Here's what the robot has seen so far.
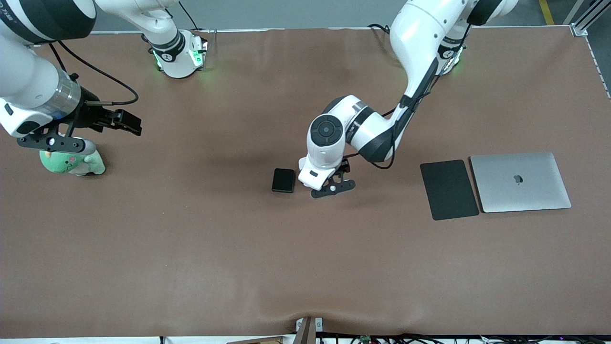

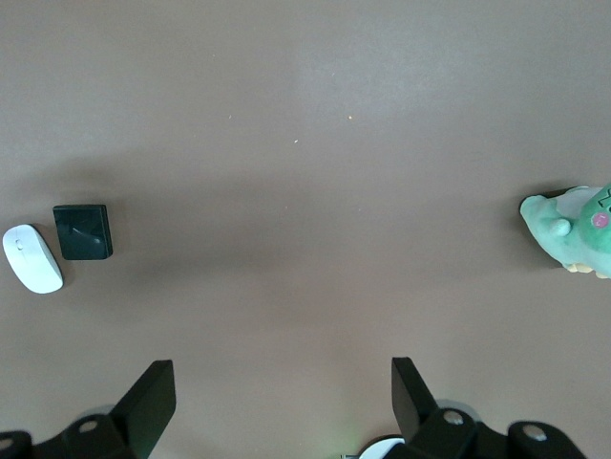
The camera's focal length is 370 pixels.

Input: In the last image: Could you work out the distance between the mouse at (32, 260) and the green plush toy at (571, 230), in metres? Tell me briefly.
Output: Roughly 0.762 meters in a straight line.
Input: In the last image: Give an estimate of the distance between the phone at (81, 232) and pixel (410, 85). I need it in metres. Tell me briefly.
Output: About 0.521 meters.
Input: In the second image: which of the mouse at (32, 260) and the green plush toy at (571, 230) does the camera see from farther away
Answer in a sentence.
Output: It would be the mouse.
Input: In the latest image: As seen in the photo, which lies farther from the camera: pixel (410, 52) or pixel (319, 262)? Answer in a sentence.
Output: It's pixel (319, 262).
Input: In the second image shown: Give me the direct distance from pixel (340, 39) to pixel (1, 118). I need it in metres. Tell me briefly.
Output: 0.491 meters
